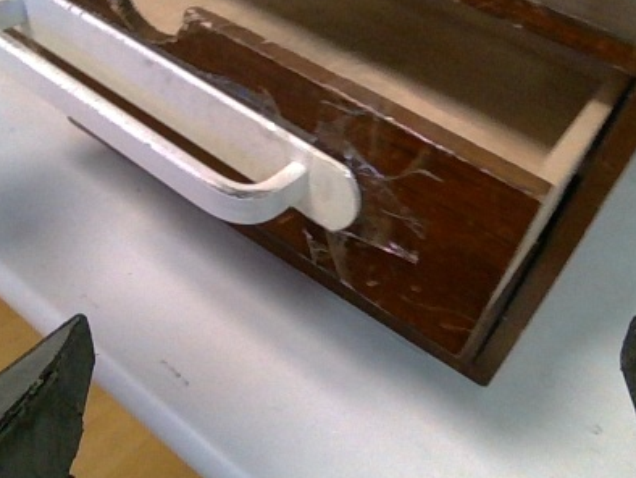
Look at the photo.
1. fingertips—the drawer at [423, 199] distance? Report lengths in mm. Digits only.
109
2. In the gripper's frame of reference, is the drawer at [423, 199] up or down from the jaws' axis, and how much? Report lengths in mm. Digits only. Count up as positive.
-35
